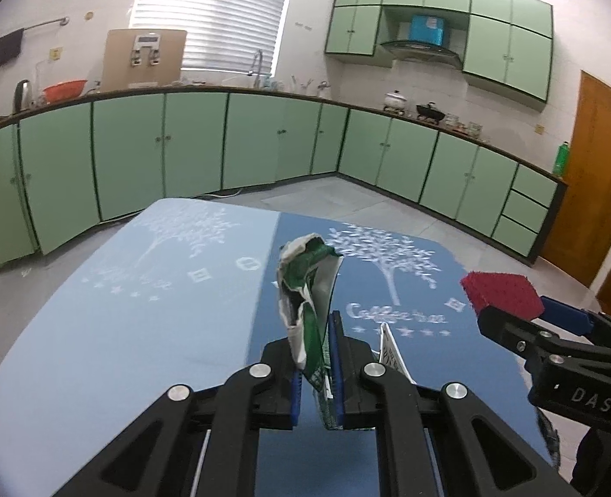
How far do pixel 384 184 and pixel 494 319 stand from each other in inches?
95.36

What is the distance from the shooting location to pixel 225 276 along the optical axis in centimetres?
31.7

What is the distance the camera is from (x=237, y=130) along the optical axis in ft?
5.33

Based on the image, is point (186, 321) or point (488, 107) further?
point (488, 107)

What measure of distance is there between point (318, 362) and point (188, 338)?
0.19 metres

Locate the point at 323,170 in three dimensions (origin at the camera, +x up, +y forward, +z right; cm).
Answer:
(75.0, 249.9, 16.7)

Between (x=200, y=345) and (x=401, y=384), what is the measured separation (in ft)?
0.69

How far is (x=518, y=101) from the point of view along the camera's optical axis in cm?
156.4

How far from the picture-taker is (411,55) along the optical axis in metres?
1.98

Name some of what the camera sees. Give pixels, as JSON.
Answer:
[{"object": "small white carton", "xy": [388, 346]}, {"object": "wooden door", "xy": [606, 180]}]

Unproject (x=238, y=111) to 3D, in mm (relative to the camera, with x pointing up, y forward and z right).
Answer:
(896, 1547, -451)

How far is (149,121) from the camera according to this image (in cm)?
116.3

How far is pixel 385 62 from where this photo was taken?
221.6 cm

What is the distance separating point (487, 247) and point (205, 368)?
2.21 meters

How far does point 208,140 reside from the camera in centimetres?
150.5

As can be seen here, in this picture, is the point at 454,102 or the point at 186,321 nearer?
the point at 186,321

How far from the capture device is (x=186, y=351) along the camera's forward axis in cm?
21.6

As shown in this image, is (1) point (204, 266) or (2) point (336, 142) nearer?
(1) point (204, 266)
